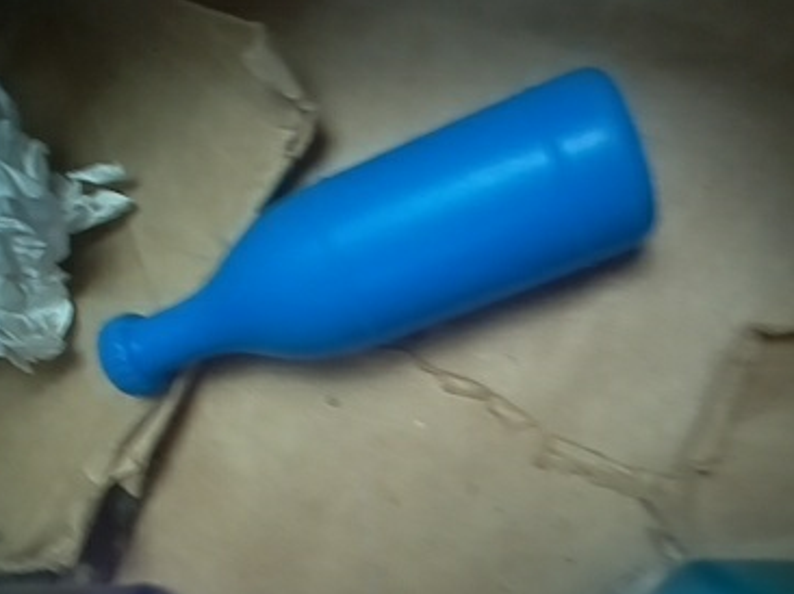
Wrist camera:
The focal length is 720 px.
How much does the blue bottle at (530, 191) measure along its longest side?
0.109 m
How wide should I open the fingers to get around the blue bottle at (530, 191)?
0.031 m
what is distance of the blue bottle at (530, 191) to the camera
0.120 m
